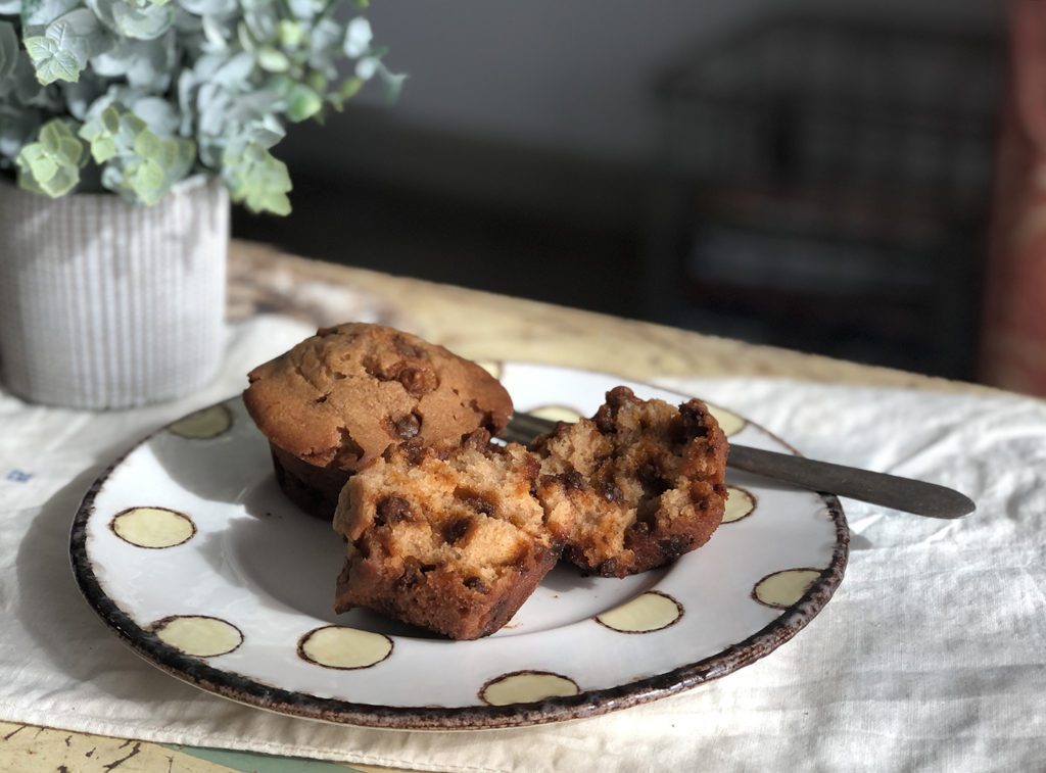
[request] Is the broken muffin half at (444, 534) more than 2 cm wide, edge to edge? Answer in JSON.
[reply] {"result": true}
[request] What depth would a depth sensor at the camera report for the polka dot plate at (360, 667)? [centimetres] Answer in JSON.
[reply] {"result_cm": 45.4}
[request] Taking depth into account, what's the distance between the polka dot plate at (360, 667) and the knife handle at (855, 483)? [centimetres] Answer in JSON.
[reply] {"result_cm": 16.6}
